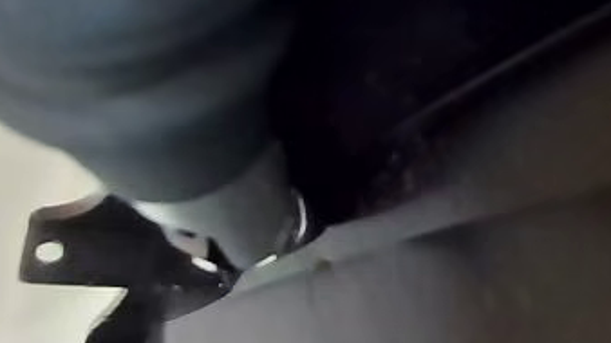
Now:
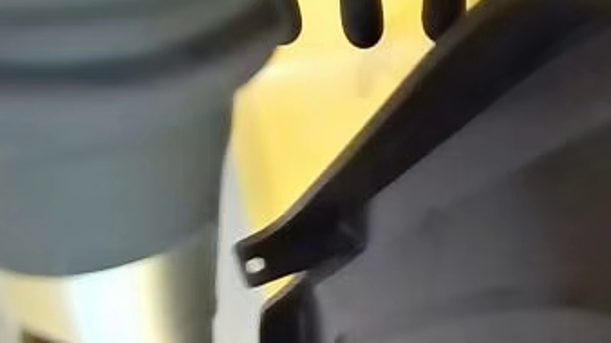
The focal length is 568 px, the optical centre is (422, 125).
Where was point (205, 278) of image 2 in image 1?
on the gripper
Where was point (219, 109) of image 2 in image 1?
on the gripper
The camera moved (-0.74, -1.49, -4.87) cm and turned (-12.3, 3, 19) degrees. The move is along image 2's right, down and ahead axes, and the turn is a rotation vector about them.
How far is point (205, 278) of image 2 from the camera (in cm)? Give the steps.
Match in image 1: it moves with the camera, so can't triangulate
Estimated depth ≈ 7.9 cm
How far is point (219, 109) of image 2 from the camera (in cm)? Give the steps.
Match in image 1: it moves with the camera, so can't triangulate
Estimated depth ≈ 6.3 cm
